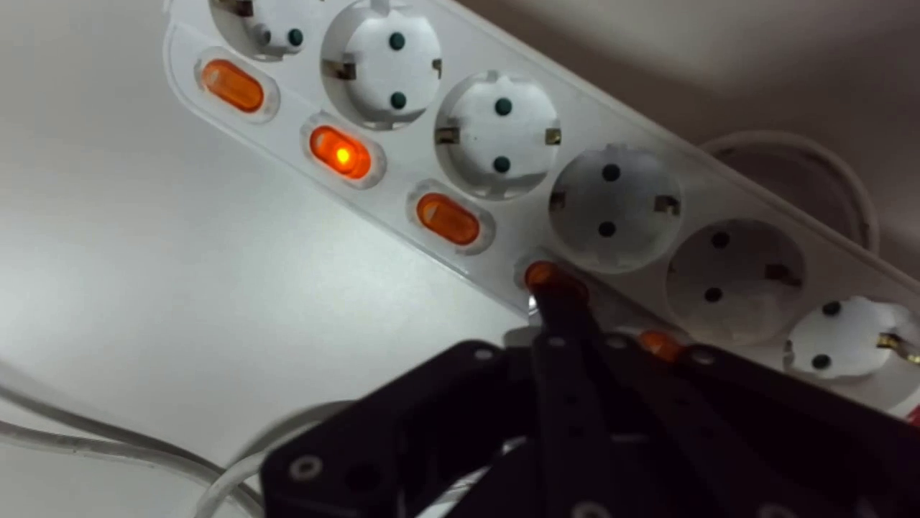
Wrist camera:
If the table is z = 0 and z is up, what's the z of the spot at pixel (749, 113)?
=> 0.000 m.
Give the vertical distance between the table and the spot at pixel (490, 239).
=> 0.045 m.
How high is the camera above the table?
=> 0.212 m.
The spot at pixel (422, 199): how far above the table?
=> 0.044 m.
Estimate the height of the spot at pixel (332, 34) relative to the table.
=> 0.042 m.
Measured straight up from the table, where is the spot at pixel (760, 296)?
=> 0.044 m.
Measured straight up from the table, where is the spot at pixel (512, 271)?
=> 0.044 m.
